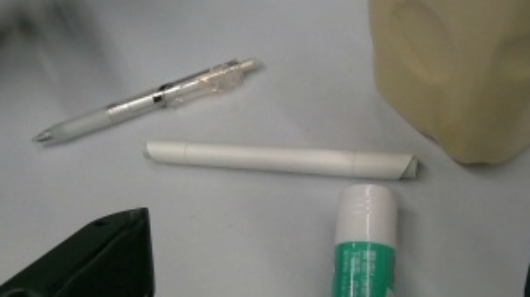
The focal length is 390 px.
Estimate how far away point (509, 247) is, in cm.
16.2
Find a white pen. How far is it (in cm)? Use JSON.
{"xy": [219, 79], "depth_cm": 23.1}
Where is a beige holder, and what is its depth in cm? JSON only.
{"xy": [498, 47], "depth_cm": 11.0}
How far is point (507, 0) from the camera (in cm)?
9.8
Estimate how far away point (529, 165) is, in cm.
17.5
